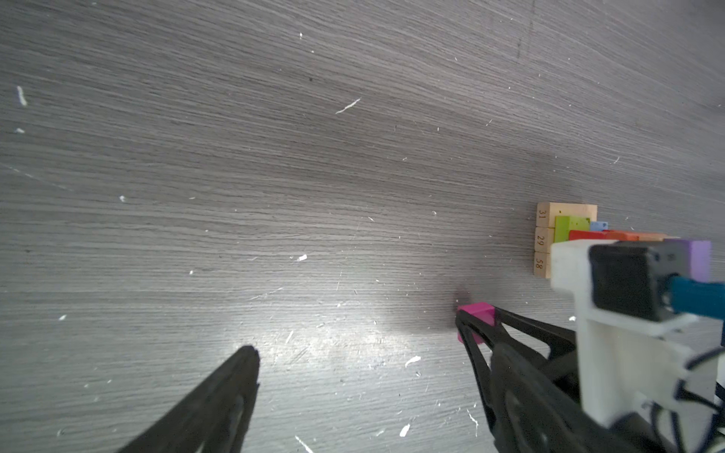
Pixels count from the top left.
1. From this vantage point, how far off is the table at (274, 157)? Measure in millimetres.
Looks like 183 mm.
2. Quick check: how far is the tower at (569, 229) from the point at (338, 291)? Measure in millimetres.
My estimate is 230 mm.
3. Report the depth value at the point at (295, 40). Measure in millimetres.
About 184 mm.
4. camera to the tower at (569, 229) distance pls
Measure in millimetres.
Close to 249 mm.
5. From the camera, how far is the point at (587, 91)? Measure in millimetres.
290 mm from the camera.
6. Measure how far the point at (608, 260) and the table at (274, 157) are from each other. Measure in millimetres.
My estimate is 201 mm.
